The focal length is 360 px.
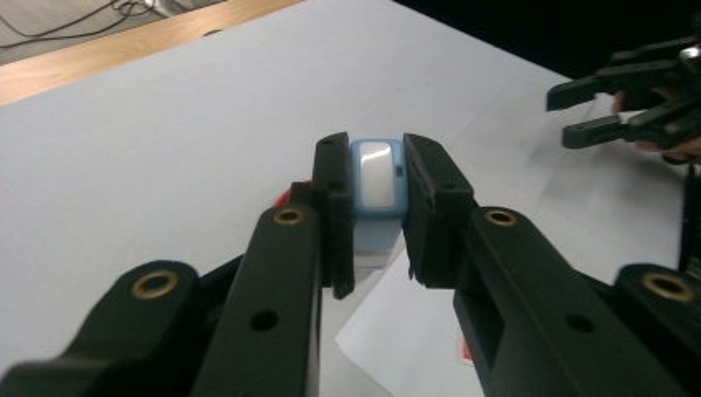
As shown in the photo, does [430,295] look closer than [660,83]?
Yes

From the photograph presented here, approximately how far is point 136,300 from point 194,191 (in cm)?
22.3

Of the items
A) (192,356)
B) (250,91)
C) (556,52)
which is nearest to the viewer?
(192,356)

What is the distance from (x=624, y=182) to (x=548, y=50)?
331 mm

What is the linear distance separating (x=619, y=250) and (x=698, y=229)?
0.12 metres

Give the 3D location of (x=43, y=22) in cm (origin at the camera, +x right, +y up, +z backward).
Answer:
(-124.8, 71.7, -145.0)

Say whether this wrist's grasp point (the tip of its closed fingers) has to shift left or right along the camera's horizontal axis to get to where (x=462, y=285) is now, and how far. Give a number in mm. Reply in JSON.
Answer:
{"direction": "right", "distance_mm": 22}

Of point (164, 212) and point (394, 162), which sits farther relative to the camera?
point (164, 212)

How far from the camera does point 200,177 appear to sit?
27.1 cm

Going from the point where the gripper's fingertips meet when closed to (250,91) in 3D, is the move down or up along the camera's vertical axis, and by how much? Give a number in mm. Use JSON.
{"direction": "up", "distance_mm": 99}

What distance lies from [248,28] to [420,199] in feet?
1.34

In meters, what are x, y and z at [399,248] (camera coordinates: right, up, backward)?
(0.034, -0.036, -0.256)

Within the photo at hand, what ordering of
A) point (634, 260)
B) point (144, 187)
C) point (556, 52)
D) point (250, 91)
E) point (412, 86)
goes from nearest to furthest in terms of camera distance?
1. point (144, 187)
2. point (634, 260)
3. point (250, 91)
4. point (412, 86)
5. point (556, 52)

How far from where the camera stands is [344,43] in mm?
432

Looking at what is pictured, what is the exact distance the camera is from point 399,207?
0.331 feet

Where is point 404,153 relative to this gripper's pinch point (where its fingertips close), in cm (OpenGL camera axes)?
(1.1, 0.9, 0.0)

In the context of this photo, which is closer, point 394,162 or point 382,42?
point 394,162

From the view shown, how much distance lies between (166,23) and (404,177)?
0.46m

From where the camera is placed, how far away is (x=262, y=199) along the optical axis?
0.27 meters

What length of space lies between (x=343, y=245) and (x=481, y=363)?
39 millimetres

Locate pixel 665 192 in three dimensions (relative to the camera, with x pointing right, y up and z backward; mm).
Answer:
(299, 6, -338)

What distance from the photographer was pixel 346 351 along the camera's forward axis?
205 mm

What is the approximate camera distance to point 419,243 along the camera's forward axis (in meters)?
0.09

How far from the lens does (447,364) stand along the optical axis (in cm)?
20.8

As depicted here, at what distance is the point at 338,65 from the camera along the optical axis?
40.0cm

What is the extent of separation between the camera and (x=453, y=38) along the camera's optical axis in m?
0.48

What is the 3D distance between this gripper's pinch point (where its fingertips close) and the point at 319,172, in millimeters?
19
